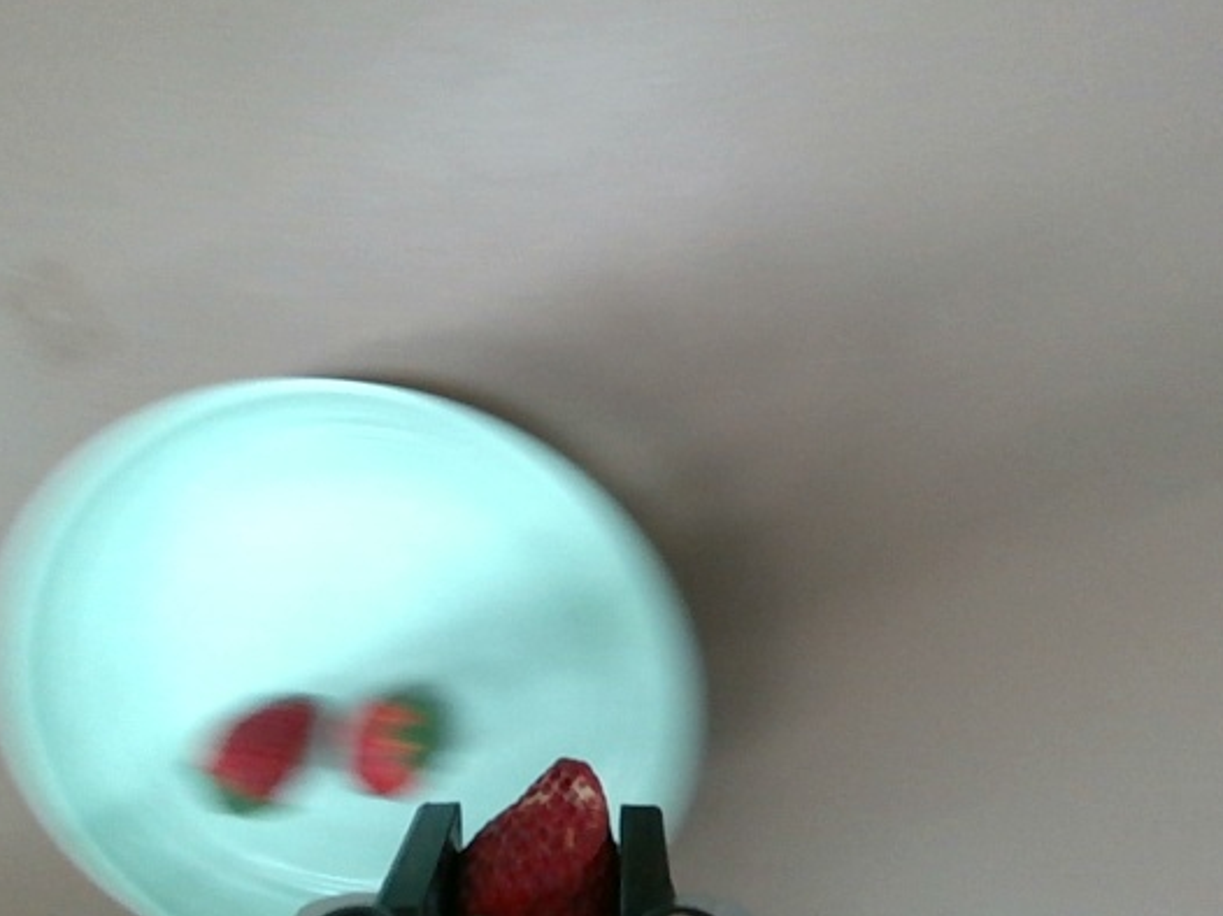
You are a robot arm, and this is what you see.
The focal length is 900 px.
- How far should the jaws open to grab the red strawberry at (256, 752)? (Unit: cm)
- 2.3 centimeters
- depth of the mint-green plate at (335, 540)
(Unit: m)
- 0.266 meters
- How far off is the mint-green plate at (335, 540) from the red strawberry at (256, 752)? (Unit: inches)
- 2.6 inches
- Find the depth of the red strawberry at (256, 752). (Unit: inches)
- 10.3 inches
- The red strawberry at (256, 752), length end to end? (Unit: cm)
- 3.6 centimeters
